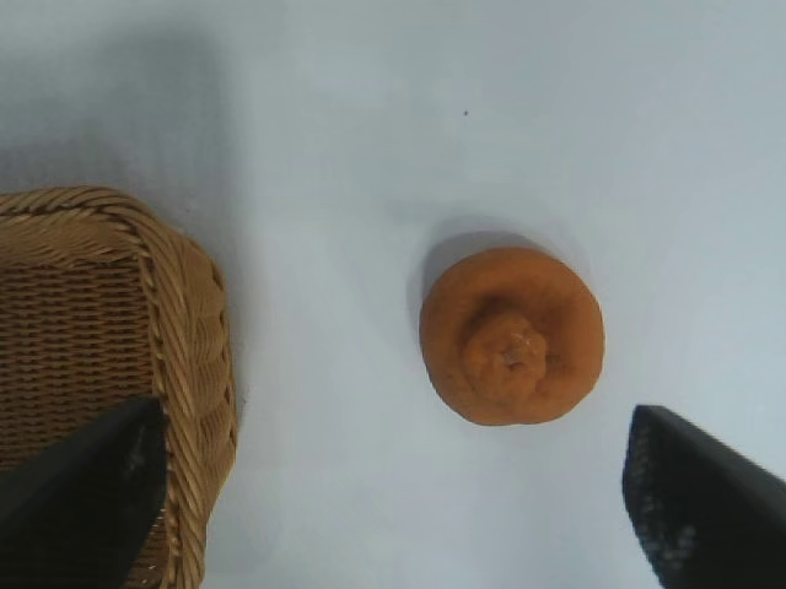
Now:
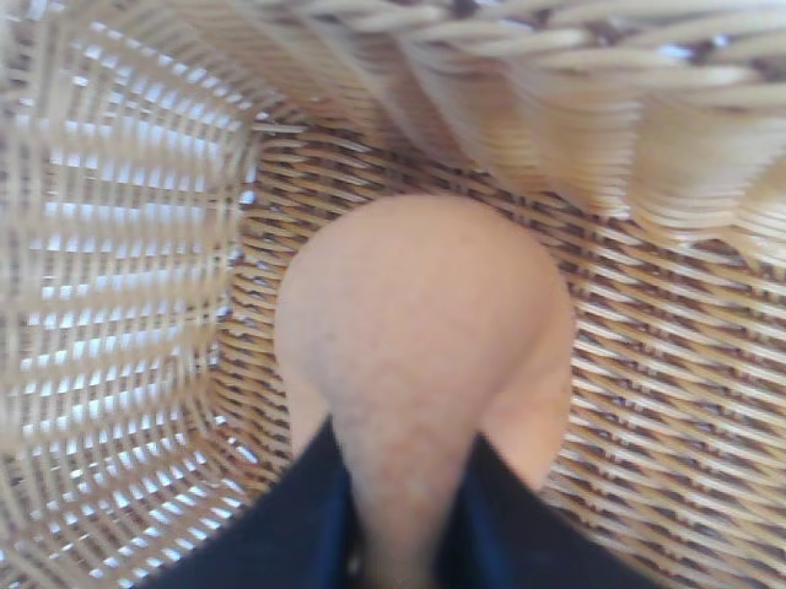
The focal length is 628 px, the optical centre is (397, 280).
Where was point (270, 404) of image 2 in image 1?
out of view
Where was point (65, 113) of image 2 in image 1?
out of view
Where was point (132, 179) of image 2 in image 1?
out of view
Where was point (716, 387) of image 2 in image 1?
[117, 322]
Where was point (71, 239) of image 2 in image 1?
out of view
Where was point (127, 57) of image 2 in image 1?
out of view
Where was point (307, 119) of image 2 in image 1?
out of view
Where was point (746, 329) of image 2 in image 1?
[115, 292]
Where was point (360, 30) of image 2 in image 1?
out of view
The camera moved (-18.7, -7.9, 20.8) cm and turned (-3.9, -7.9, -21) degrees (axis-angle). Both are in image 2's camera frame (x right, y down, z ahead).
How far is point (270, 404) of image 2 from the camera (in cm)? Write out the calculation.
Match in image 1: out of view, so can't triangulate
Depth by eye: about 22.2 cm
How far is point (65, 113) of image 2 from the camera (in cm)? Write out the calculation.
Match in image 1: out of view, so can't triangulate
Depth by eye: about 16.8 cm
